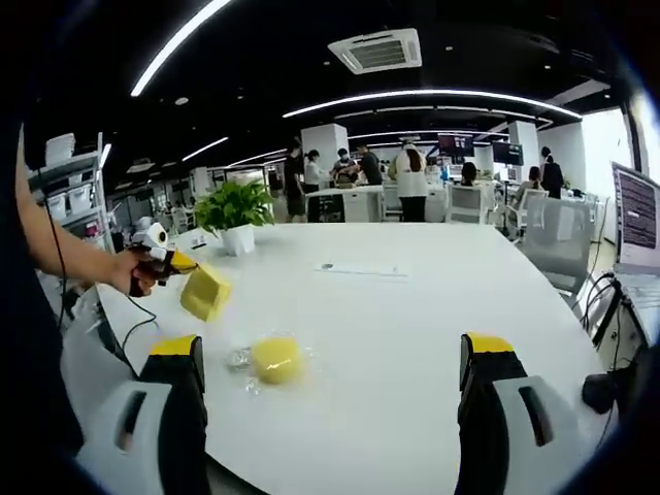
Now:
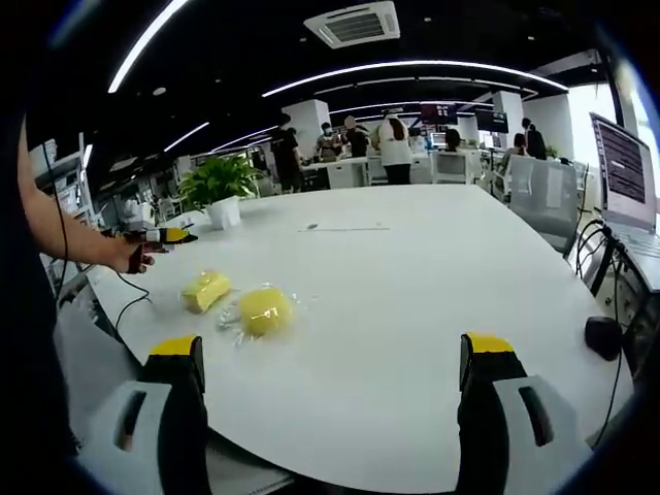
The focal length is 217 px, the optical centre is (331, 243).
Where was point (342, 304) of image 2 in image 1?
[355, 358]
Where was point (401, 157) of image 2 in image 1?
[417, 189]
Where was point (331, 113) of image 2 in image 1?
[349, 139]
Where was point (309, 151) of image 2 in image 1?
[326, 175]
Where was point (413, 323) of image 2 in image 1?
[422, 382]
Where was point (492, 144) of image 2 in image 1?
[507, 177]
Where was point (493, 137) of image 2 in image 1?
[508, 170]
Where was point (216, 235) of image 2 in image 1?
[228, 261]
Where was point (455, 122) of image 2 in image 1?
[471, 153]
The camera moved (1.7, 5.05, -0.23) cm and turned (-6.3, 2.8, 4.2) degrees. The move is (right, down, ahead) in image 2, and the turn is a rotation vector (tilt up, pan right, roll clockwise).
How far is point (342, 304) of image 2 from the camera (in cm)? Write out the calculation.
Match in image 1: (355, 358)
Lens distortion: too large to triangulate
Estimated depth ≈ 33.9 cm
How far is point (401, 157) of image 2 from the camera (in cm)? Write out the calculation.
Match in image 1: (417, 189)
Lens distortion: too large to triangulate
Estimated depth ≈ 239.3 cm
